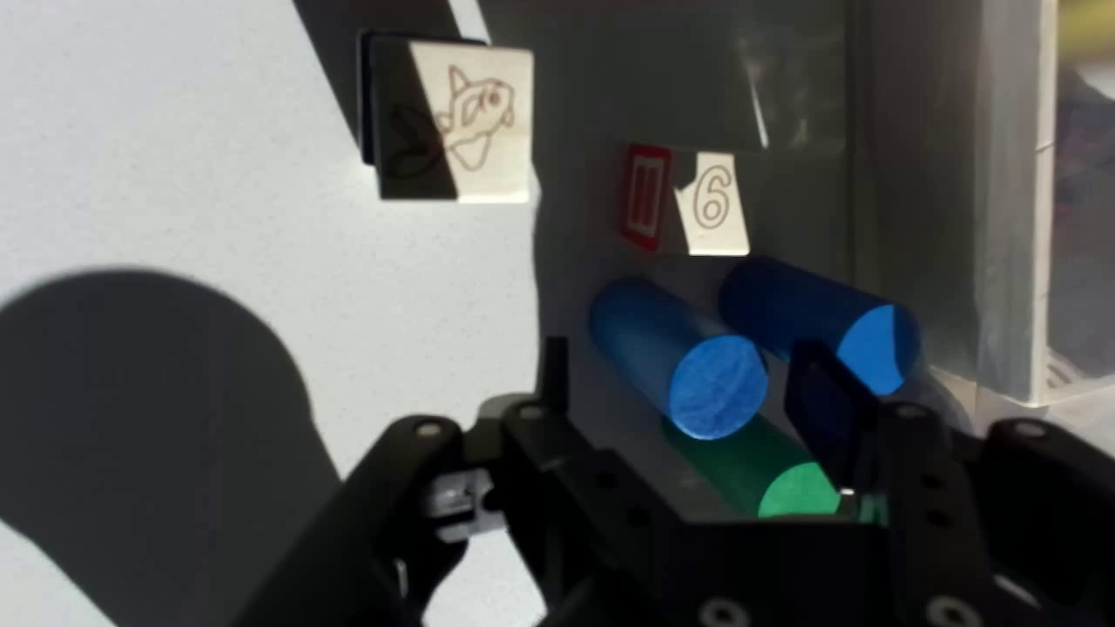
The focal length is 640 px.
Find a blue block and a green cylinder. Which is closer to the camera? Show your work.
Blue block: at (694, 367), depth ≈ 15.9 cm
Green cylinder: at (756, 464), depth ≈ 18.7 cm
Depths: 15.9 < 18.7
Answer: blue block
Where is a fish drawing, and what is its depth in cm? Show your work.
Position in the image: (458, 131)
Edges: (390, 121), (513, 121)
Span in pixels = 513 - 390 = 123 px
Actual span ≈ 2.4 cm
Depth = focal length × actual span / span in pixels = 640 × 2.4 / 123 = 12.5 cm
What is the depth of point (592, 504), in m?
0.09
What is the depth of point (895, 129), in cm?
19.8
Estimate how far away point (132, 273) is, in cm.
16.8
